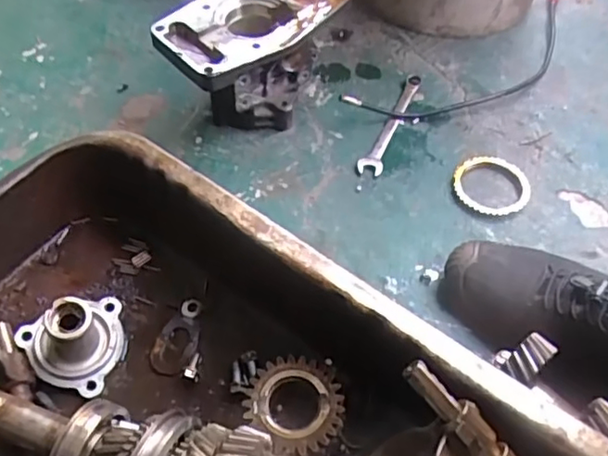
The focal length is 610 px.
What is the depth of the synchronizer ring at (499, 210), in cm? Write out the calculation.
Opposite edges: (452, 186), (530, 186)
Real size across the view ≈ 8.3 cm
Apparent size = 530 - 452 = 78 px
Distance from the camera = focal length * real size / apparent size = 610 * 8.3 / 78 = 64.9 cm
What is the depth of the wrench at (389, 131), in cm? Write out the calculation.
Opposite edges: (411, 75), (361, 174)
Real size across the view ≈ 12.9 cm
Apparent size = sqrt((411 - 361)^2 + (174 - 75)^2) = 111 px
Distance from the camera = focal length * real size / apparent size = 610 * 12.9 / 111 = 70.9 cm
